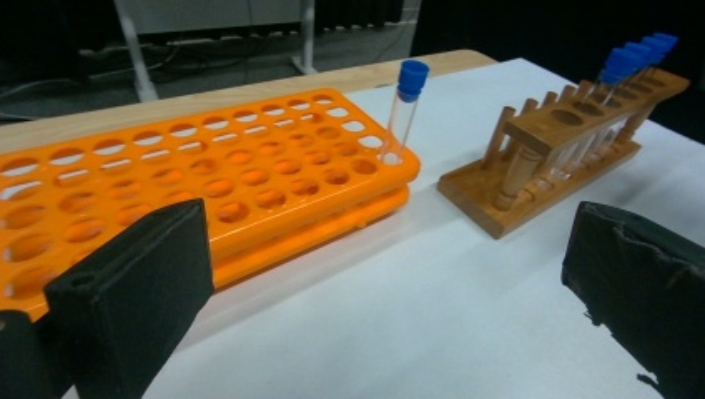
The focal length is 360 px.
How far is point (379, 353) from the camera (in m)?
0.200
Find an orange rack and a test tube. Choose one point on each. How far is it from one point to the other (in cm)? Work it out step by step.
Orange rack: at (273, 157), depth ≈ 23.9 cm
Test tube: at (414, 70), depth ≈ 20.0 cm
Offset in the image plane ≈ 9.7 cm
Depth offset = 23.9 − 20.0 = 3.9 cm
Distance = √(offset in the image plane² + depth offset²) = √(9.7² + 3.9²) = 10.5 cm
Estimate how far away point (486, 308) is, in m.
0.229
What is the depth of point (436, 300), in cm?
22.9
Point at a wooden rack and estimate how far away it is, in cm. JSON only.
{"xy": [506, 187], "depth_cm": 26.5}
